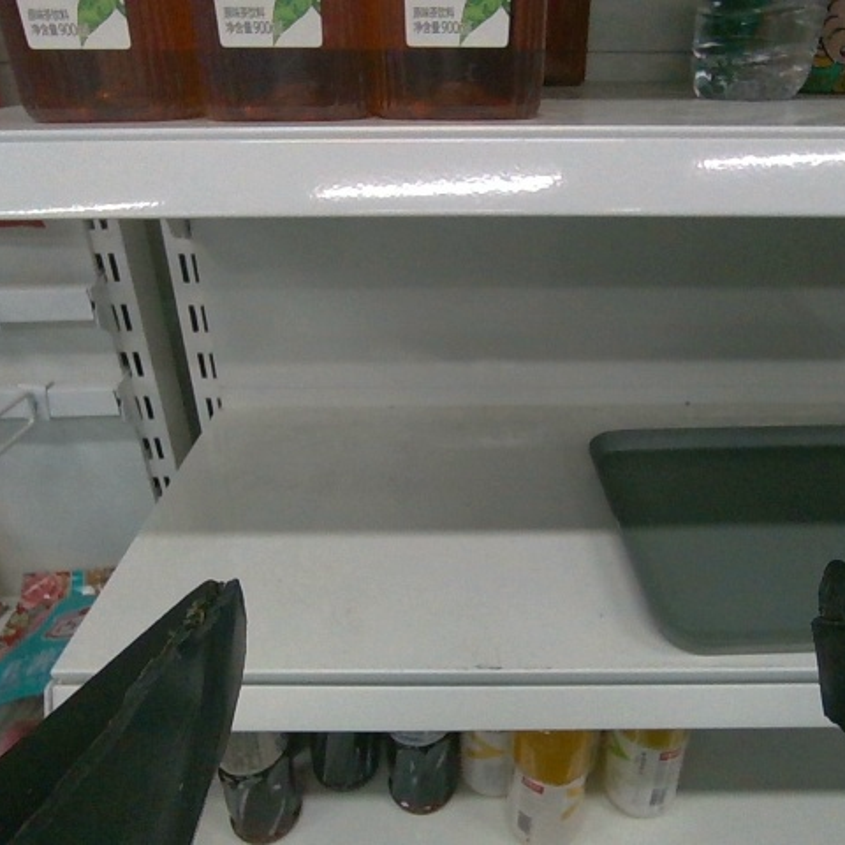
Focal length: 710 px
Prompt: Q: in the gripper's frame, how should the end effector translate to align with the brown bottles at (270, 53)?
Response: left: 3 inches; up: 2 inches

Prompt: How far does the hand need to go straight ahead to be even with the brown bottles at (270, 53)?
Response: approx. 9 inches

